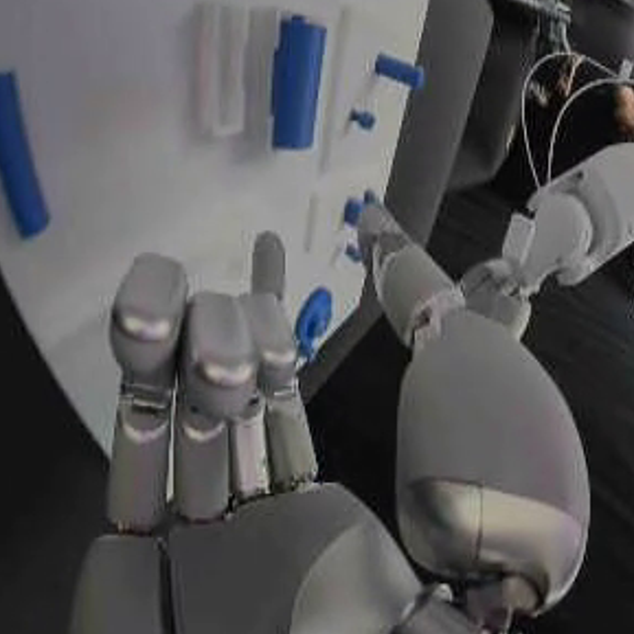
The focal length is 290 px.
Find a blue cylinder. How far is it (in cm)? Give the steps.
Pixel: (299, 55)
Opposite edges: (287, 147), (303, 21)
Size in pixels = √((303 - 287)² + (147 - 21)²) = 127 px
Physical size ≈ 6.1 cm
Depth = focal length × physical size / size in pixels = 290 × 6.1 / 127 = 13.9 cm
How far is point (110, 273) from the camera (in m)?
0.138
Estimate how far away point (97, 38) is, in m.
0.081
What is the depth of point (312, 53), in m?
0.140
